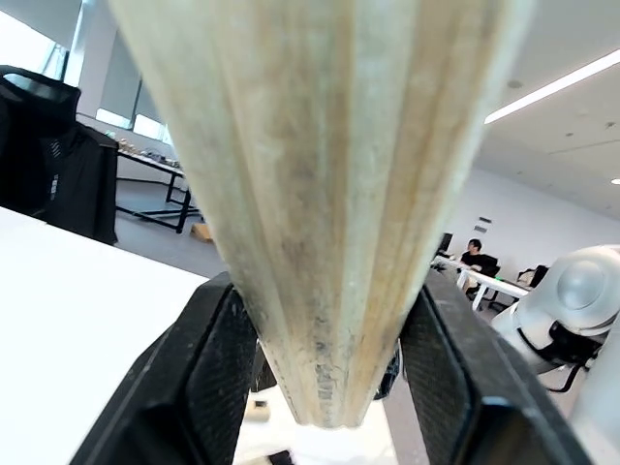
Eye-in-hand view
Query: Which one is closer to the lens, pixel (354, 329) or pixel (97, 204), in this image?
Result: pixel (354, 329)
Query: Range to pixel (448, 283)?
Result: 7.4 cm
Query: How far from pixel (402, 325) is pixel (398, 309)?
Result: 1.1 cm
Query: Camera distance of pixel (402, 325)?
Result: 7.8 cm
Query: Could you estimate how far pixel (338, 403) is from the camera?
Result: 10.3 cm
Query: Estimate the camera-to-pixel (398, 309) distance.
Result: 6.9 cm
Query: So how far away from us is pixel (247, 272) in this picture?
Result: 6.4 cm
